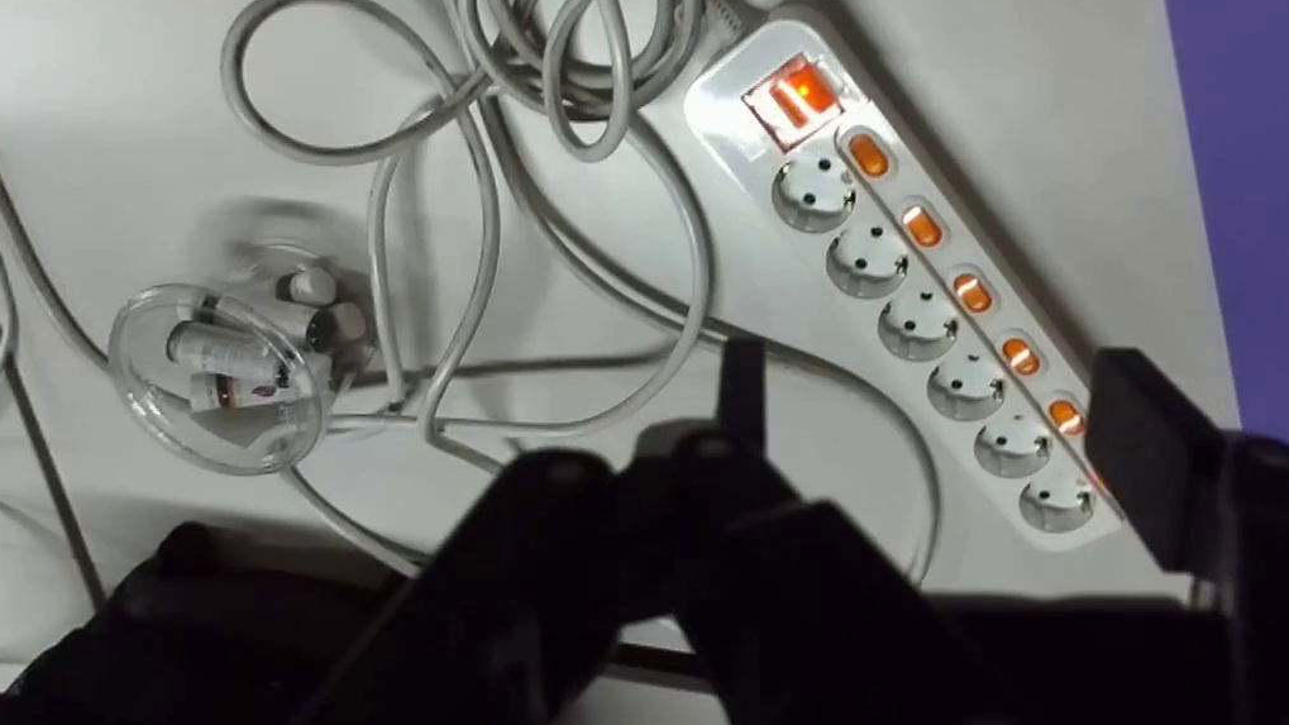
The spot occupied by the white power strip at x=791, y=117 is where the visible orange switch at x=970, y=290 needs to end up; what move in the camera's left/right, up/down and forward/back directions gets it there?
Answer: 8.6 cm left, 7.8 cm up and 2.5 cm back.
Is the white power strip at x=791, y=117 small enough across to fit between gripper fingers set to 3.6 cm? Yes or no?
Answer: No.
